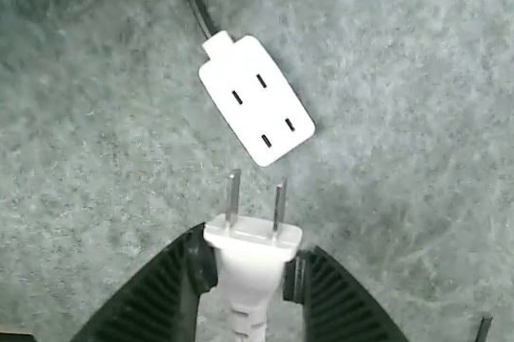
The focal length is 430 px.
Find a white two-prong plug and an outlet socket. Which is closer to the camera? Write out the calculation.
White two-prong plug: at (245, 284), depth: about 12.4 cm
Outlet socket: at (255, 110), depth: about 17.7 cm
Depths: 12.4 < 17.7
Closer to the camera: white two-prong plug
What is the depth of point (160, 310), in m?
0.096
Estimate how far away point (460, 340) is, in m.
0.253
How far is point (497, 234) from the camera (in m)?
0.235
